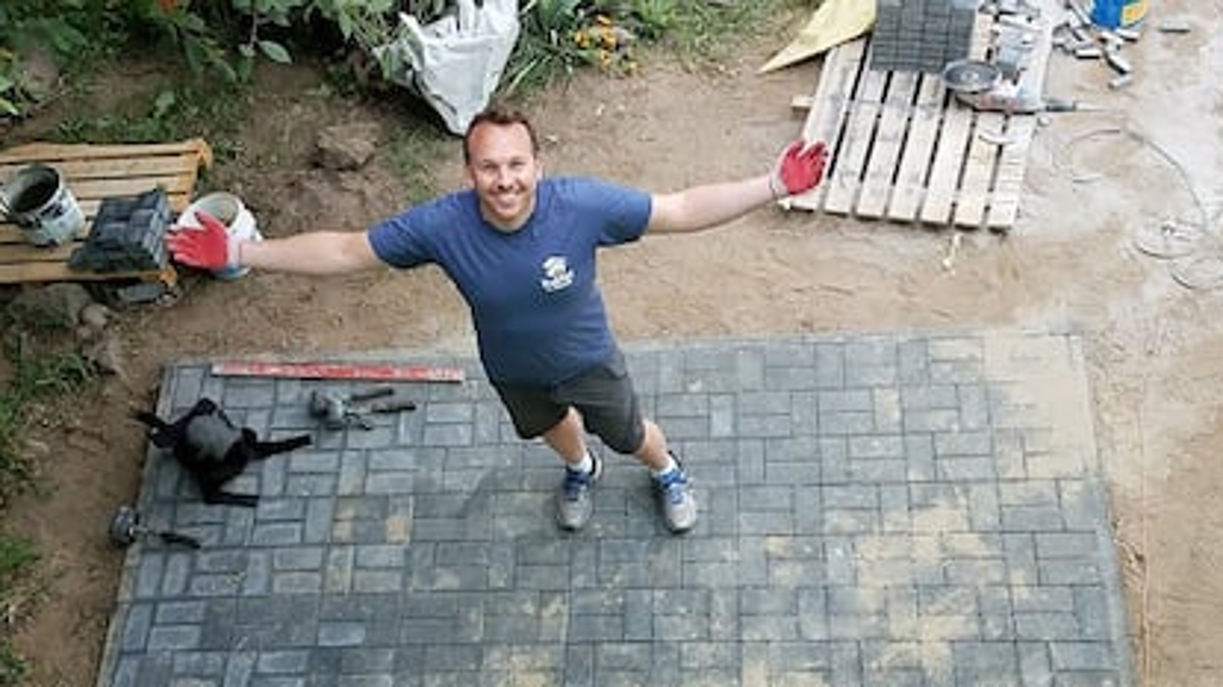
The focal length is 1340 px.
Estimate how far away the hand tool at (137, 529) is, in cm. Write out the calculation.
Opposite edges: (118, 508), (200, 549)
Actual size across the view ≈ 36.4 cm
Size in pixels = √((200 - 118)² + (549 - 508)²) = 92 px
Distance from the camera = focal length · actual size / size in pixels = 1340 · 36.4 / 92 = 530.2 cm
